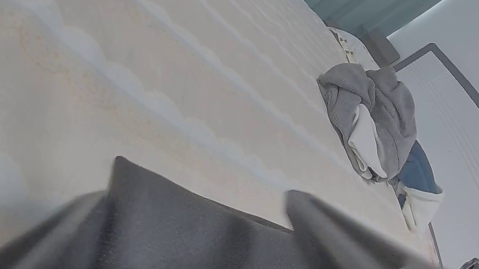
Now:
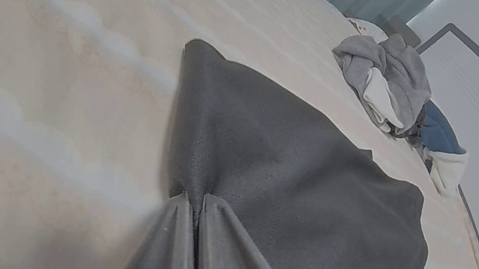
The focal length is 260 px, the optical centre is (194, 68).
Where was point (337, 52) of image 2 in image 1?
[322, 82]
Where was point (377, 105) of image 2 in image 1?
[362, 152]
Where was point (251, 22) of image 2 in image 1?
[227, 66]
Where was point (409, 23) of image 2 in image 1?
[389, 37]
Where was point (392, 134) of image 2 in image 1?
[372, 180]
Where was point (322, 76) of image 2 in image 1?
[306, 126]
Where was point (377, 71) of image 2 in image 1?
[365, 109]
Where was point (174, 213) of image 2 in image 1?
moved
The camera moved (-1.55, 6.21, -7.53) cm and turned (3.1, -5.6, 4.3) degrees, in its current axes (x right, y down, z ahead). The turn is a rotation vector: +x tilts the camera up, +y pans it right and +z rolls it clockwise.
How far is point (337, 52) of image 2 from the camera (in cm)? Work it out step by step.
In image 1: (322, 82)
Lens distortion: too large to triangulate
Depth by eye ≈ 49.0 cm
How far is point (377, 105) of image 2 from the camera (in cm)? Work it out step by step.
In image 1: (362, 152)
Lens distortion: too large to triangulate
Depth by eye ≈ 38.1 cm
